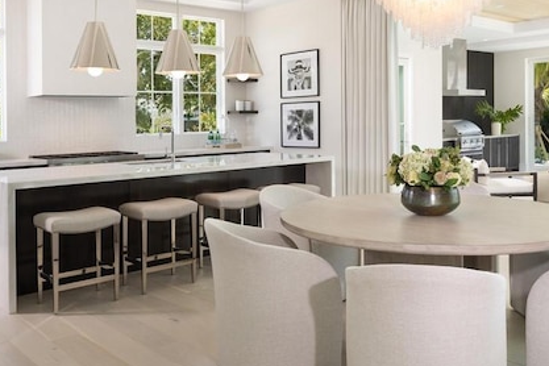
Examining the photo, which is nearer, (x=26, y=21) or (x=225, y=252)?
(x=225, y=252)

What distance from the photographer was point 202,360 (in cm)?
298

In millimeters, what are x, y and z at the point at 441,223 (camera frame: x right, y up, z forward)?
(776, -184, 2801)

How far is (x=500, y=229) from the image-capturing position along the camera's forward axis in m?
2.62

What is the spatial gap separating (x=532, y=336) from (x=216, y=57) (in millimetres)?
6168

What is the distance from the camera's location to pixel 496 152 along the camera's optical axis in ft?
37.2

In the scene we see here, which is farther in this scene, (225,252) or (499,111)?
(499,111)

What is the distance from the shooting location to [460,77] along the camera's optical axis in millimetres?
9895

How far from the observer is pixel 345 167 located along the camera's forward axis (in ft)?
21.8

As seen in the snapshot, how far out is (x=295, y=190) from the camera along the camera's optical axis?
3.90 meters

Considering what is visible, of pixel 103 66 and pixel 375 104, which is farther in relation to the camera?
pixel 375 104

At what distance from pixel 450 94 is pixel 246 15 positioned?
3.95 meters

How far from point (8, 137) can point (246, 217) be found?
2.72 metres

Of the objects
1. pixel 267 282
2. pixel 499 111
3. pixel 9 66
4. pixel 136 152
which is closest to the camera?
pixel 267 282

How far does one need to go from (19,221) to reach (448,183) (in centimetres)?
283

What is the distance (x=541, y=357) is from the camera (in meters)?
2.41

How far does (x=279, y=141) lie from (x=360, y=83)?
4.93 ft

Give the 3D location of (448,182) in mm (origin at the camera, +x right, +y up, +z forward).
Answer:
(822, 6, 2845)

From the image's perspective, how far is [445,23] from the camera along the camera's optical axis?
3595 millimetres

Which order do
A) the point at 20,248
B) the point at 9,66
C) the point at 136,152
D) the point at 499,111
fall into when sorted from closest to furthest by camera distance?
the point at 20,248
the point at 9,66
the point at 136,152
the point at 499,111

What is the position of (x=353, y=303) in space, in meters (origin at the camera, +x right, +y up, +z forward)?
(0.28, -0.43, 2.19)

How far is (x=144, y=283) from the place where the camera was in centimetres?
409

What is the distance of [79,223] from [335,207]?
1.61 m
